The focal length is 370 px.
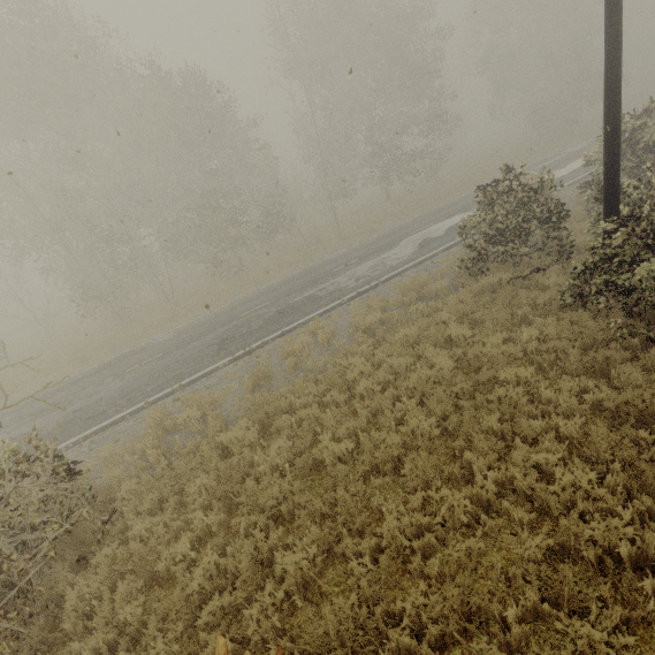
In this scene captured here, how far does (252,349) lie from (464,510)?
8.92 m

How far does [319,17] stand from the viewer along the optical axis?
24486 mm

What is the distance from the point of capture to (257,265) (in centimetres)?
2444

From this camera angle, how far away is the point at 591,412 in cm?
625

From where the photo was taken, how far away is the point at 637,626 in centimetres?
372

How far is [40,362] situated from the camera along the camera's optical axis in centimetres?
2108

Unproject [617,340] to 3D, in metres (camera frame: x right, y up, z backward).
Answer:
(5.63, -0.25, -7.34)

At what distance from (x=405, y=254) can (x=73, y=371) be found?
1688 cm

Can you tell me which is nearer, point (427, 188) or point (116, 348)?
point (116, 348)

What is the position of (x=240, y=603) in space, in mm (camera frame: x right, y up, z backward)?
(-1211, -3800, -4989)

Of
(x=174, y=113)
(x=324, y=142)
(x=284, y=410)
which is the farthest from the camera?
(x=324, y=142)

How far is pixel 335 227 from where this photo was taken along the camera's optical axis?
29.0 m

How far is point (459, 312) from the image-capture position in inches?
390

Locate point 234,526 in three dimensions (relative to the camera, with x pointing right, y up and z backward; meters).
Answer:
(-1.60, -3.40, -6.20)

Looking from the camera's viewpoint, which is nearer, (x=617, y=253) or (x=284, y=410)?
(x=617, y=253)

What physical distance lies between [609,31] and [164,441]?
1239cm

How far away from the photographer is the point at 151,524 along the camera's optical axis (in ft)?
22.0

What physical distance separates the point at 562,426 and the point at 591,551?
2.04 m

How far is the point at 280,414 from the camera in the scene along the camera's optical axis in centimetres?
860

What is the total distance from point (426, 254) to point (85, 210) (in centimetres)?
1824

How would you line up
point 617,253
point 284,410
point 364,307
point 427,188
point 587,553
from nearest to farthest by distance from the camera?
point 587,553, point 617,253, point 284,410, point 364,307, point 427,188

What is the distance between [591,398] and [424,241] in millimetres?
12495
